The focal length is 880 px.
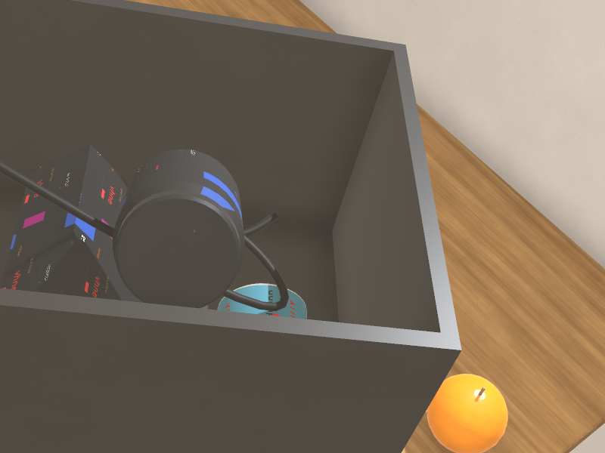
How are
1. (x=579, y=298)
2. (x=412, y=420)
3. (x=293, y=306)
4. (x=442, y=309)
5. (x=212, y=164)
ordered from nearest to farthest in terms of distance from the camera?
(x=442, y=309)
(x=412, y=420)
(x=212, y=164)
(x=293, y=306)
(x=579, y=298)

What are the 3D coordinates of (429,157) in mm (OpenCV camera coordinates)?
(140, -76, 973)

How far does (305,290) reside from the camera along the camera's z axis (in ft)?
2.639

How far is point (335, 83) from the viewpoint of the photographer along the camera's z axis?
730 millimetres

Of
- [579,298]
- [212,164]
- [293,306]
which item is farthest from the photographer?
[579,298]

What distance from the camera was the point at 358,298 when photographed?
725 millimetres

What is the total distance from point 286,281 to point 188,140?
15.6 cm

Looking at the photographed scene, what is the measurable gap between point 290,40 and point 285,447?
1.031ft

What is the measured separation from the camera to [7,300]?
47.3 centimetres

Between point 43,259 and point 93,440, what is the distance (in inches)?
5.59

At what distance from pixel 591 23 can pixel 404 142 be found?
0.974 feet

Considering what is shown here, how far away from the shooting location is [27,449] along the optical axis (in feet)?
1.917

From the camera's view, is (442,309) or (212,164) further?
(212,164)

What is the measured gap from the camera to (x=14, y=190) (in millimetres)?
810

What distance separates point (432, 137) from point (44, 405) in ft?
1.931

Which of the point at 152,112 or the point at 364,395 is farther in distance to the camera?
the point at 152,112

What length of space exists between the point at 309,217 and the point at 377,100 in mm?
155

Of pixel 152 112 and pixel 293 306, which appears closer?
pixel 293 306

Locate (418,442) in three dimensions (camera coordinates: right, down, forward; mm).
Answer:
(95, 178, 723)

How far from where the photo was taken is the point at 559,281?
0.883m

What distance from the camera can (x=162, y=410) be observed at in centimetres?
55.3

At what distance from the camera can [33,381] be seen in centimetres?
52.5

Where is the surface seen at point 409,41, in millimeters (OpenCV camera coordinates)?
(124, -214, 1017)
